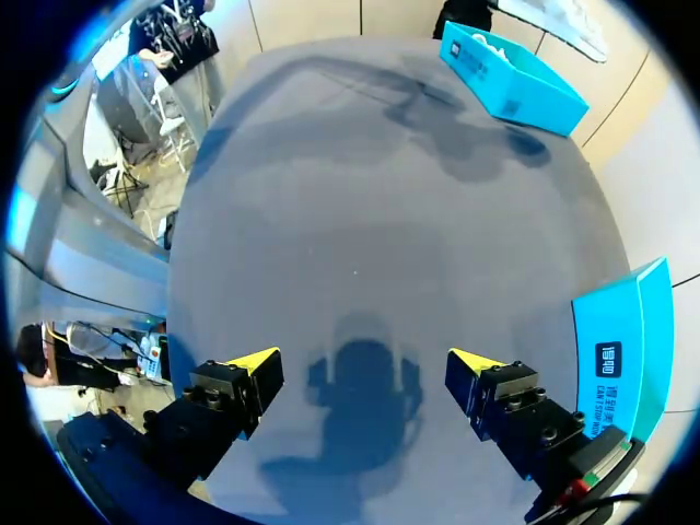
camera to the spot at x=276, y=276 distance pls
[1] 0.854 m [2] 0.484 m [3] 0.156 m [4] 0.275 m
4
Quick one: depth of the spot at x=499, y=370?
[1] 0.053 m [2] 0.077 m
2
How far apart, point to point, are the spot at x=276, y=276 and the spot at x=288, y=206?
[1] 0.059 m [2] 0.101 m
2
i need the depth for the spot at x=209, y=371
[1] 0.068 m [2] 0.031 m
1
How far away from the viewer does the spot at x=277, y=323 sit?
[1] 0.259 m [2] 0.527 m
1
